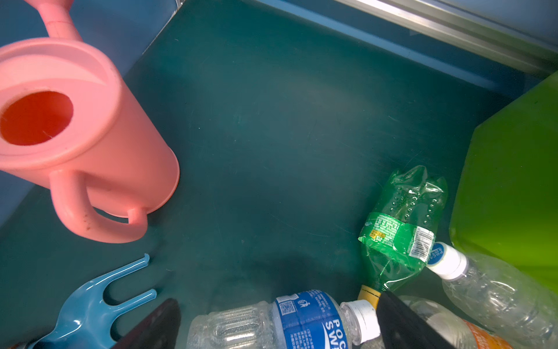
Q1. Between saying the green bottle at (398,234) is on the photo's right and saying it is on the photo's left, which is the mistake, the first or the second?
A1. the second

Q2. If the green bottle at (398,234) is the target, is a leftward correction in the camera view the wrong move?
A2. yes

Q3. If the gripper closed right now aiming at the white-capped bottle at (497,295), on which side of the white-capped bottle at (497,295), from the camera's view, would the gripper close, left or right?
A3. left

